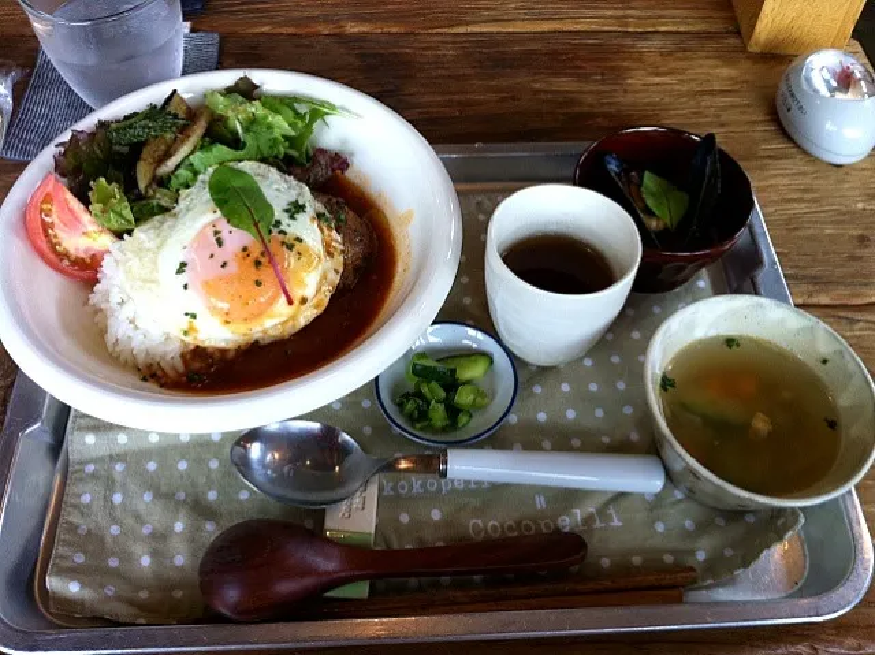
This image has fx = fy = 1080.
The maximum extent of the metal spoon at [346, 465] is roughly 192 mm.
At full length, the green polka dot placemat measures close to 330 mm.
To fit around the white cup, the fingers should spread 69 mm.
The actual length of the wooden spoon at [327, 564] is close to 162 mm.
